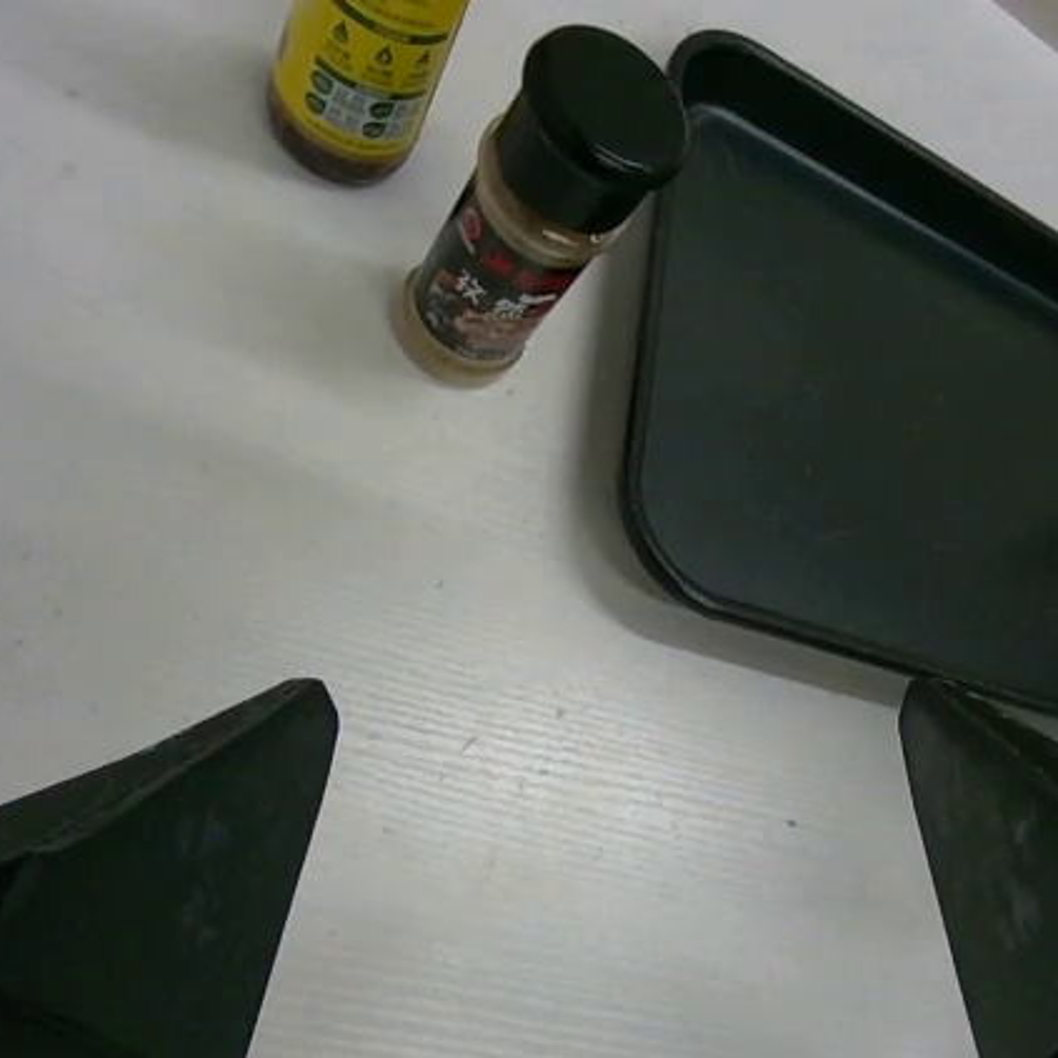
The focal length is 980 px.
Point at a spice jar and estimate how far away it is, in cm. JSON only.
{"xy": [589, 136], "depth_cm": 20.6}
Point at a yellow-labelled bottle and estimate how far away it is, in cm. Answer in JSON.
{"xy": [366, 43], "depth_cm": 24.6}
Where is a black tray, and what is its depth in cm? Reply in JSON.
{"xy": [931, 443], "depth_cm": 39.7}
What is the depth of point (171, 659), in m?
0.234
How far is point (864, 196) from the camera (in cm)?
41.9
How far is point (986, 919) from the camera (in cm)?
11.4
